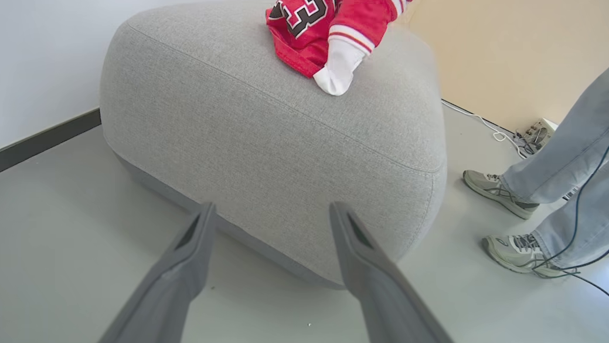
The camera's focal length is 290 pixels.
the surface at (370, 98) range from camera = 39.4 cm.
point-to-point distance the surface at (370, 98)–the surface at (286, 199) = 17.7 cm.
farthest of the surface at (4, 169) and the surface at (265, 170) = The surface at (4, 169).
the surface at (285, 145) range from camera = 36.2 cm.
